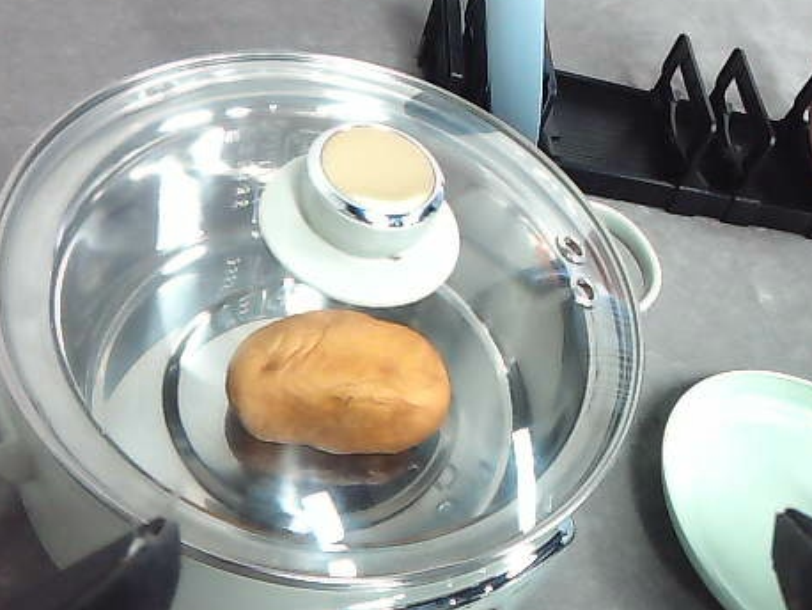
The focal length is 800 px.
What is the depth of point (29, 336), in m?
0.261
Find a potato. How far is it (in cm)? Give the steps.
Location: (344, 382)
Opposite edges: (227, 382), (449, 382)
Span in pixels = 449 - 227 = 222 px
Physical span ≈ 9.2 cm
Distance = focal length · physical span / span in pixels = 800 · 9.2 / 222 = 33.2 cm
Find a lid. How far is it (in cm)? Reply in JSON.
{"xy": [135, 258], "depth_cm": 34.2}
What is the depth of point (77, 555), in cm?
28.1
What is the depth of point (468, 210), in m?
0.392
